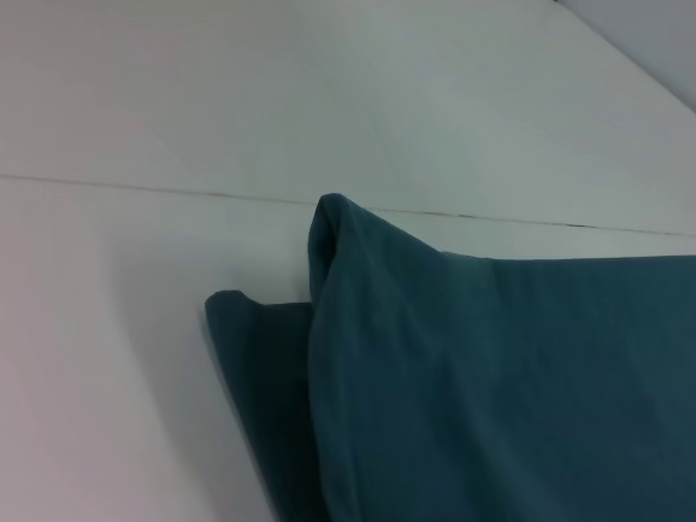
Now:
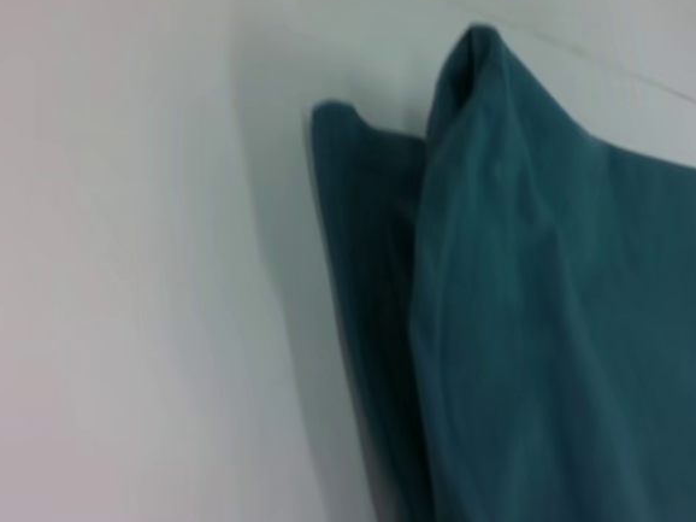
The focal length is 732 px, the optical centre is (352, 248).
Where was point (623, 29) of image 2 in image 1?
[507, 181]
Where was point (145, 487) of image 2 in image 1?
out of view
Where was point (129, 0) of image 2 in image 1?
[19, 306]
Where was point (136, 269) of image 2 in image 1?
out of view
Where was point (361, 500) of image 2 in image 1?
out of view
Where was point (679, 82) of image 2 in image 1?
[574, 213]
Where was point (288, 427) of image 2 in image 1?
out of view
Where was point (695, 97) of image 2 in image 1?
[593, 222]
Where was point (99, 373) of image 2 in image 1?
out of view
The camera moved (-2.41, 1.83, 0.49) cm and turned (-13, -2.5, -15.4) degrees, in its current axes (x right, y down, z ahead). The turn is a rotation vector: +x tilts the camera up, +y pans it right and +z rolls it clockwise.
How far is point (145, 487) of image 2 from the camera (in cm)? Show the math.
In image 1: out of view, so can't triangulate
Estimated depth ≈ 19.2 cm
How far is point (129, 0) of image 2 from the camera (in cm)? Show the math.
In image 1: (19, 306)
Lens distortion: small
Corrected for the turn = (19, 306) rotated by (13, 2.5, 15.4) degrees = (69, 54)
Shift in x = 69 − 129 = -60 px
Pixels from centre = 69 − 352 = -283 px
Depth = (focal length × move right − pixels from centre × move ahead) / shift = (732 × (-2.41) − (-283) × 0.49) / (-60) = (-1764.12 − (-138.67)) / (-60) = -1625.45 / (-60) = 27.1 cm
